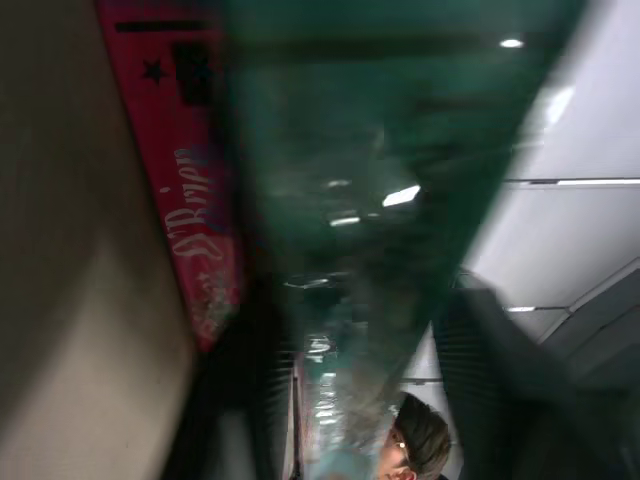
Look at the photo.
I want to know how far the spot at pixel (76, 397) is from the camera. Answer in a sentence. The camera is 0.076 meters from the spot at pixel (76, 397).
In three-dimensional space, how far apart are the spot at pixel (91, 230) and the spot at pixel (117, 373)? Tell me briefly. Around 0.034 meters, point to point.
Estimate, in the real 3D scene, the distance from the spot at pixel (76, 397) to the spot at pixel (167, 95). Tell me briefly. Best guess: 0.061 meters.
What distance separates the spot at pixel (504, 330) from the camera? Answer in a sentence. I'd say 0.069 meters.
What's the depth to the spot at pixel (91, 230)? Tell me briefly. Roughly 0.073 meters.
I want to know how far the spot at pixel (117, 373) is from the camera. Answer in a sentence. That's 0.087 meters.
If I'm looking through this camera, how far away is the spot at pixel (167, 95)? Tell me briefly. Close to 0.075 meters.
